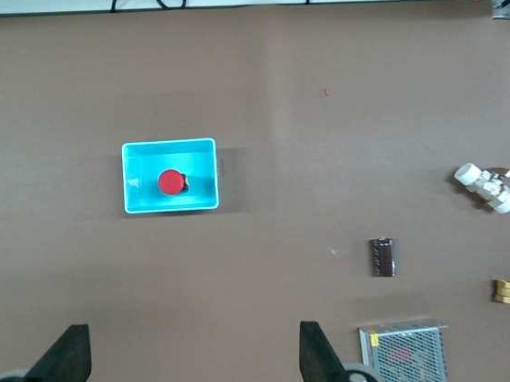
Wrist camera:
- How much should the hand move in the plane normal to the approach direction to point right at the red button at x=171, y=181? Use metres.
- It's 0.063 metres left and 0.052 metres up.
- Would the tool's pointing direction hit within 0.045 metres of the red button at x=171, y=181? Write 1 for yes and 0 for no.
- 0
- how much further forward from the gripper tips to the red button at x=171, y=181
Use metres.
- Around 0.378 metres forward.
